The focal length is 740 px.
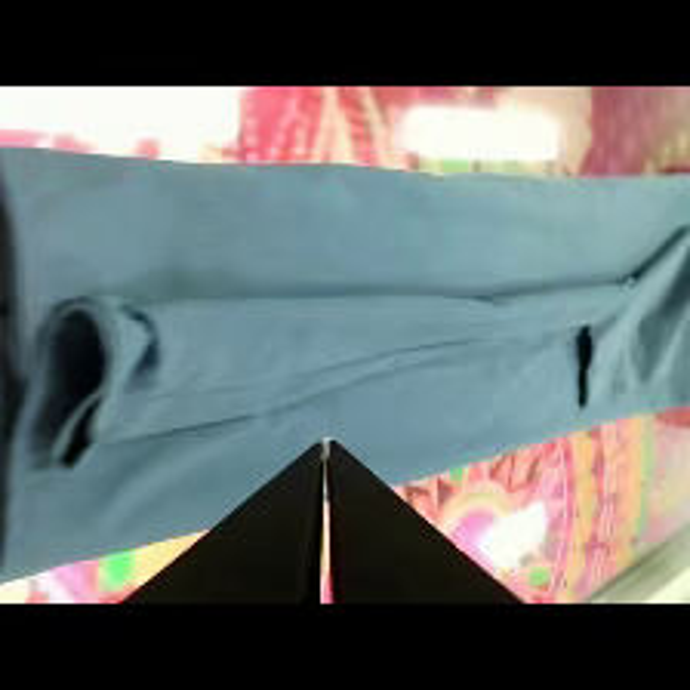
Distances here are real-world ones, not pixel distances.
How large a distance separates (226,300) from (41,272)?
0.077 m

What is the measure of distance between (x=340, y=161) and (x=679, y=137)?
1.265ft

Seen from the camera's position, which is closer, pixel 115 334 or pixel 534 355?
pixel 115 334

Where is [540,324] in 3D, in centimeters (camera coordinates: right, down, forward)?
(14.7, -2.1, 49.6)

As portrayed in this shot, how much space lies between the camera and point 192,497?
13.68 inches

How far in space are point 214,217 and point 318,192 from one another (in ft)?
0.197

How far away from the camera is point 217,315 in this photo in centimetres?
31.5

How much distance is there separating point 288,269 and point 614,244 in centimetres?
31.2

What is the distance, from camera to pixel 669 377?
678 millimetres

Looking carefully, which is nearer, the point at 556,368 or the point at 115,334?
the point at 115,334

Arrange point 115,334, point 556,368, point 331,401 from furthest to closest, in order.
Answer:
1. point 556,368
2. point 331,401
3. point 115,334

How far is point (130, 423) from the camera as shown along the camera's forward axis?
0.308 metres

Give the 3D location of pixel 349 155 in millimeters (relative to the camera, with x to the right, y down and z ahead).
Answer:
(15, -106, 390)

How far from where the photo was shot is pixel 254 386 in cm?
34.6

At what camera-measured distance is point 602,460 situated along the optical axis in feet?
2.222

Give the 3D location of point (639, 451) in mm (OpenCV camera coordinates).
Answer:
(308, 92, 719)

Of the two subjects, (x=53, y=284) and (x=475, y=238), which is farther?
(x=475, y=238)

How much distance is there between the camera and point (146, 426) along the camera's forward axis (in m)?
0.315

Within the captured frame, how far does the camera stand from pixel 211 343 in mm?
314

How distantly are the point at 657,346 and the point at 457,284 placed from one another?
0.281 metres

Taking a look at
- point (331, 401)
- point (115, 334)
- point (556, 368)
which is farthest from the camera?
point (556, 368)

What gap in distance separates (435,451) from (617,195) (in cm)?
24.4

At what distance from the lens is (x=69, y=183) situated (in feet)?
0.905
